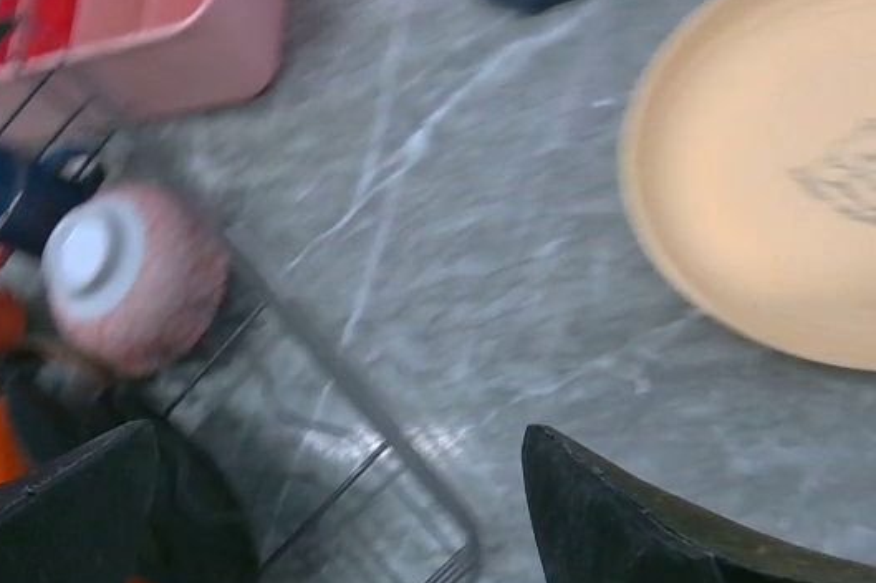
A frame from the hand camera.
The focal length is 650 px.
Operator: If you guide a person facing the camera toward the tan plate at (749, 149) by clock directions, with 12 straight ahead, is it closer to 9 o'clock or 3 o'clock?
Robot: 9 o'clock
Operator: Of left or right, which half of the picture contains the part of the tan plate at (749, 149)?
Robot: right
